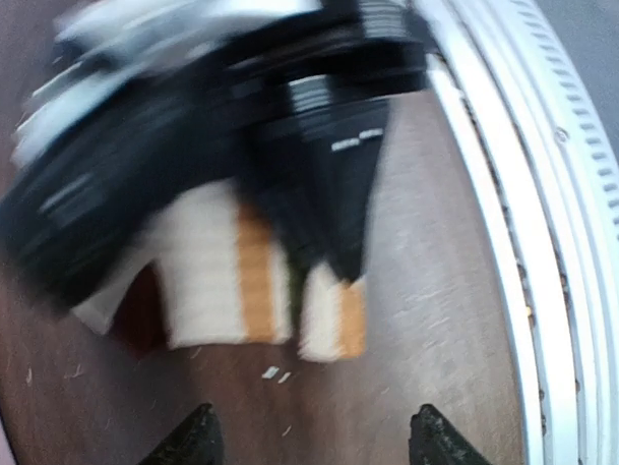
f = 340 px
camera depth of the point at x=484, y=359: 16 centimeters
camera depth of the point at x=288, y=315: 16 centimeters
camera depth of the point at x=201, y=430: 8 centimeters
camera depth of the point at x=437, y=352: 16 centimeters
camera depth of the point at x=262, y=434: 15 centimeters
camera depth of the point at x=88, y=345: 16 centimeters
